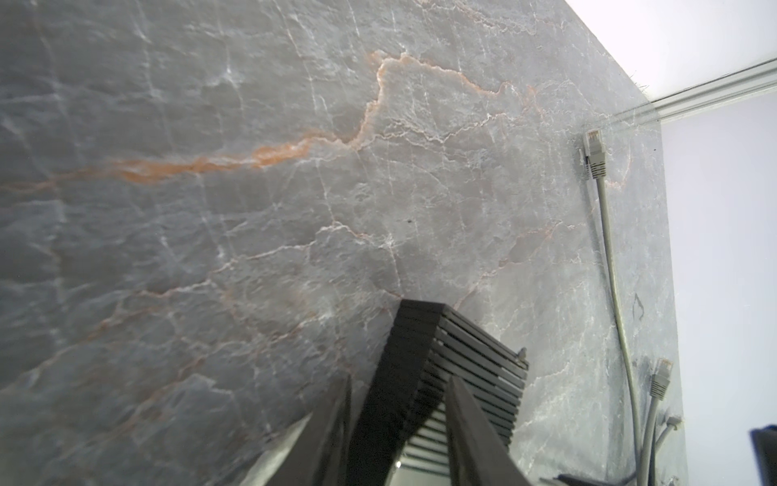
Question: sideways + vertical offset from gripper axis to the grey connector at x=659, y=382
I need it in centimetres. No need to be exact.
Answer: Move 32 cm to the right and 20 cm down.

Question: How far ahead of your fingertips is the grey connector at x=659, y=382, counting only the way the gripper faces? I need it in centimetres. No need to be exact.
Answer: I'd say 16 cm.

